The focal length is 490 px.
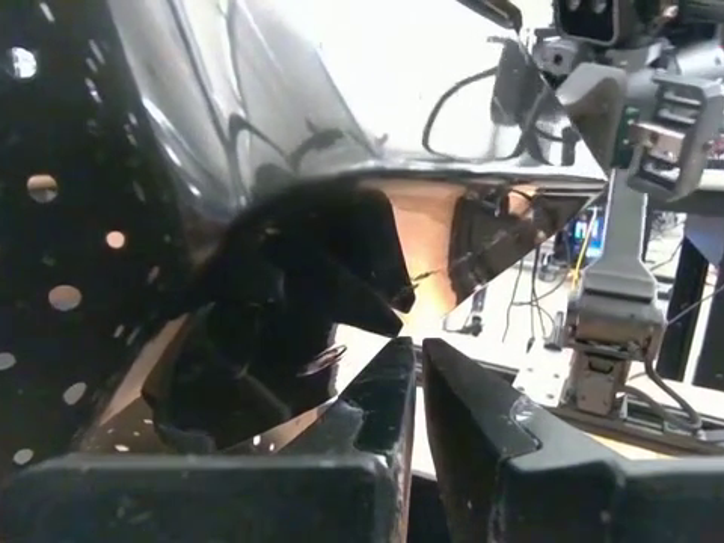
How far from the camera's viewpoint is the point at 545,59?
29.7cm

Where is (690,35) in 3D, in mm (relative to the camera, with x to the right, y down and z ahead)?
(204, -147, 295)

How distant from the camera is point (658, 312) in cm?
45.5

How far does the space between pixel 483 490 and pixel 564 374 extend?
56.0 centimetres

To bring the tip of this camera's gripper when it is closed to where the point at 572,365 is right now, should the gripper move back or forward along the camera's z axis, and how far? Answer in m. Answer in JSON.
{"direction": "forward", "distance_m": 0.411}

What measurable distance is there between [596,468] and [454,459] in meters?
0.045

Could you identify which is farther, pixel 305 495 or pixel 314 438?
pixel 314 438

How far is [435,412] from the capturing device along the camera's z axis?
0.305 feet

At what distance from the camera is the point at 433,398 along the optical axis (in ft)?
0.308

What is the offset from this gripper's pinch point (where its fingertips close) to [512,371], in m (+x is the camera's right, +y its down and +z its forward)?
(0.171, 0.103, 0.485)

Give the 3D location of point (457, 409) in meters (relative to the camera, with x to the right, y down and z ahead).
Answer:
(0.015, 0.022, 0.077)

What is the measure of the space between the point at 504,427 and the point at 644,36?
0.923 ft

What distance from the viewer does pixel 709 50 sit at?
0.296m

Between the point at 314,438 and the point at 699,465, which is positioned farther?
the point at 314,438

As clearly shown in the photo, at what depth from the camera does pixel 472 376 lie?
0.268ft

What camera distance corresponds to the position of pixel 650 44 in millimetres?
266

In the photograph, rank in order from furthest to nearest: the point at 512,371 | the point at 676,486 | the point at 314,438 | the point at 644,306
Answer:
the point at 512,371, the point at 644,306, the point at 314,438, the point at 676,486

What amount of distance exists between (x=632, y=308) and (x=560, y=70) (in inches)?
10.71

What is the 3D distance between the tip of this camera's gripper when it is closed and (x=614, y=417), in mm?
483

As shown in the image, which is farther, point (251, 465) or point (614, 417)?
point (614, 417)

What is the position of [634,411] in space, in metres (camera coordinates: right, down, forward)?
(0.300, 0.154, 0.524)

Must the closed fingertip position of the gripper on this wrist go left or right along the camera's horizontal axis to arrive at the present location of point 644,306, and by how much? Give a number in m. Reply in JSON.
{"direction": "right", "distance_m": 0.260}

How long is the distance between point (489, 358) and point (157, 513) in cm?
62.9

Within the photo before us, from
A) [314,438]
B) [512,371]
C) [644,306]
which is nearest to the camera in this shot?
[314,438]

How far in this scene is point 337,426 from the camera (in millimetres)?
65

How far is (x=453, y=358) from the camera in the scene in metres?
0.091
